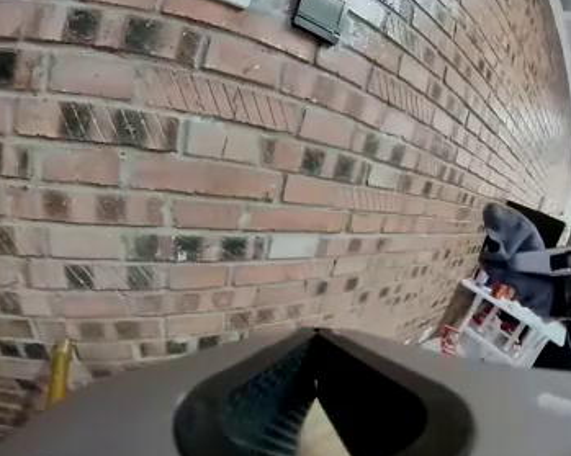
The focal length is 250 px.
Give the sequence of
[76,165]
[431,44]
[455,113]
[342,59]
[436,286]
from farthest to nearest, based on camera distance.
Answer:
1. [436,286]
2. [455,113]
3. [431,44]
4. [342,59]
5. [76,165]

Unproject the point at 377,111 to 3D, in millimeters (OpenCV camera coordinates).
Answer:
(180, -230, 438)

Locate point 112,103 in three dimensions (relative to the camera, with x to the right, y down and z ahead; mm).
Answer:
(-221, -152, 257)

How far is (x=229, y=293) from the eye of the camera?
471 mm

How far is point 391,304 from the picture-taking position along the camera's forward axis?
81.9cm

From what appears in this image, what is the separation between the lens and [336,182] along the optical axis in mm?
469

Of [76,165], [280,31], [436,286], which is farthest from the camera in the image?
[436,286]

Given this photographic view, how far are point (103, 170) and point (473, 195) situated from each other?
3.591 feet

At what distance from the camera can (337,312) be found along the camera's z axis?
67.2 cm

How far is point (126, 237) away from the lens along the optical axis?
1.116 feet

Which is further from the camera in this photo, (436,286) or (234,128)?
(436,286)

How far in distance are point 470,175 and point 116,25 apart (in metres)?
1.005

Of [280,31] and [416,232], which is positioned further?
[416,232]

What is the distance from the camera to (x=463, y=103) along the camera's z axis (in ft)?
1.821

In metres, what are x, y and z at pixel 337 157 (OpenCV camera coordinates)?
(0.098, -0.132, 0.444)

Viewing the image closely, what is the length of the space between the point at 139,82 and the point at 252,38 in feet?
0.537

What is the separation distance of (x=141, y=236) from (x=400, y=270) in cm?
71.2

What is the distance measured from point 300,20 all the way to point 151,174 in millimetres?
308

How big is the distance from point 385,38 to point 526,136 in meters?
1.202

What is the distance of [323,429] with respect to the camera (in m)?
0.446

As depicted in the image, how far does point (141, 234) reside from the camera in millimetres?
348

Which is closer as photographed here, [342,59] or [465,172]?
[342,59]

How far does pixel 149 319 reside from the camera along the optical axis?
415 millimetres
